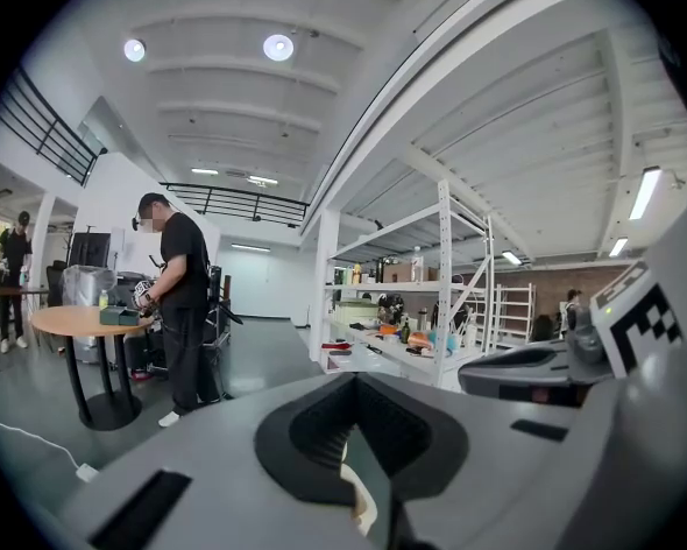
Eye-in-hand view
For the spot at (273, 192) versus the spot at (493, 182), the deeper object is the spot at (273, 192).
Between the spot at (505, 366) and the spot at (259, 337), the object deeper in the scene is the spot at (259, 337).
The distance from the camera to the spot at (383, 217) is 3.12 m.
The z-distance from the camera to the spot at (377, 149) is 1.35 m.
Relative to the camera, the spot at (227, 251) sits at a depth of 4.55 m.
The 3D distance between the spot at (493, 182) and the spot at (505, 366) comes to 2.58 m.
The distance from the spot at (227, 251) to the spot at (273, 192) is 2.98 m.
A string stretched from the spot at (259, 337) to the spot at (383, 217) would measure 3.29 m.
